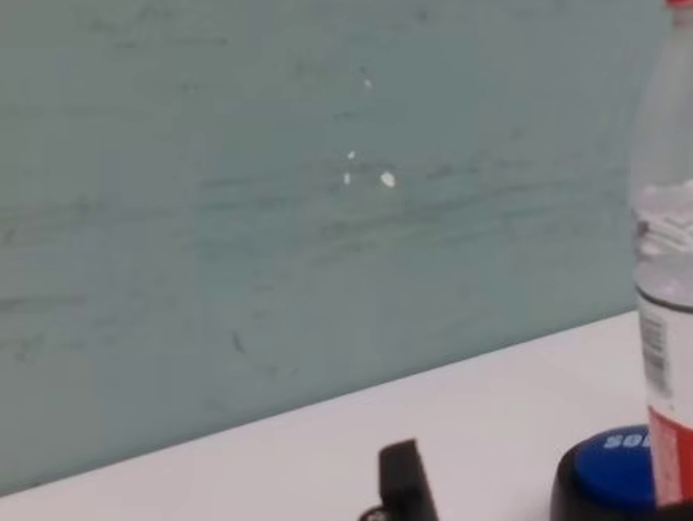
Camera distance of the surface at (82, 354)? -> 51.2 centimetres.
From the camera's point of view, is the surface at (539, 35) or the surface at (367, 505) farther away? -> The surface at (539, 35).
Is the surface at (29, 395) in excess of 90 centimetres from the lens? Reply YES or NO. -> NO.
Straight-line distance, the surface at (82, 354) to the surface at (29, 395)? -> 3.2 centimetres.
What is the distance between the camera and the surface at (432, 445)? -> 49.6 centimetres.
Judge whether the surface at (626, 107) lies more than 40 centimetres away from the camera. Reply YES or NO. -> YES.
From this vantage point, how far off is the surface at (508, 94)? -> 59.3 centimetres.
